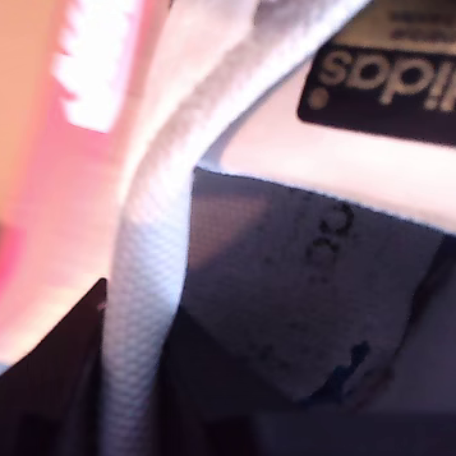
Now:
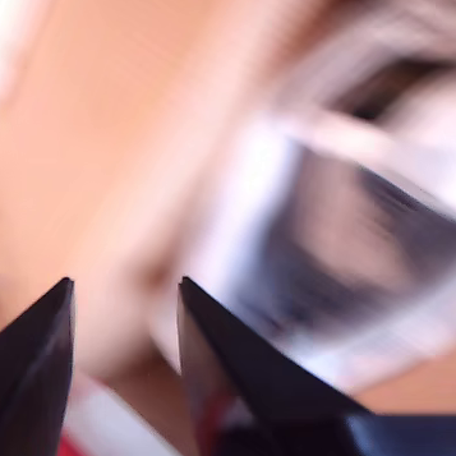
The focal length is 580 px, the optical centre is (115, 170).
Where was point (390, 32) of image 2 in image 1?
out of view
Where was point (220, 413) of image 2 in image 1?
on the gripper
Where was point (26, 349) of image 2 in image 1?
on the gripper
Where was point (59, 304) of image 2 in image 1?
on the gripper
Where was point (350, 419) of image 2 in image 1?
on the gripper
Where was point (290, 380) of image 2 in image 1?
on the gripper
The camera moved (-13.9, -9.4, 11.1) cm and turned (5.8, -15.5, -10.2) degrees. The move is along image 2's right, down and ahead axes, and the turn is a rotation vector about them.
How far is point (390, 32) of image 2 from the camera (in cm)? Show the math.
In image 1: out of view, so can't triangulate
Estimated depth ≈ 15.6 cm
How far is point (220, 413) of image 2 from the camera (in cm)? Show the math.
In image 1: it moves with the camera, so can't triangulate
Estimated depth ≈ 9.6 cm
